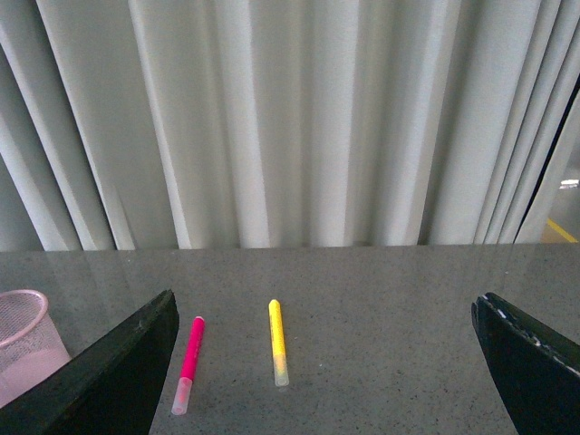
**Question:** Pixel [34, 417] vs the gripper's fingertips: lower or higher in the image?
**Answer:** lower

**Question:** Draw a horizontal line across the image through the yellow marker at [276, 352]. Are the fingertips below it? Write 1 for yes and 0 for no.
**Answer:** 0

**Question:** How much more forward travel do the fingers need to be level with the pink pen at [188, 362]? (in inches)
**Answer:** 8

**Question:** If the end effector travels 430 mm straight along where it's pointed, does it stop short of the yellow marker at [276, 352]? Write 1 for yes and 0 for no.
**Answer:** 0

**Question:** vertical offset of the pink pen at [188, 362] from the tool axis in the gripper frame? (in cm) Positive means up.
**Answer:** -29

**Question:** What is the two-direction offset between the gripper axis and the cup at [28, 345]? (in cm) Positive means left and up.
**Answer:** (26, -21)

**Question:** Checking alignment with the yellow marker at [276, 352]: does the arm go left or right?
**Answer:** left

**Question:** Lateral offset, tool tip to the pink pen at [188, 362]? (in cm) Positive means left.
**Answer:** 13

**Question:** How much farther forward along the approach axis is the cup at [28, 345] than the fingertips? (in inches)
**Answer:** 6

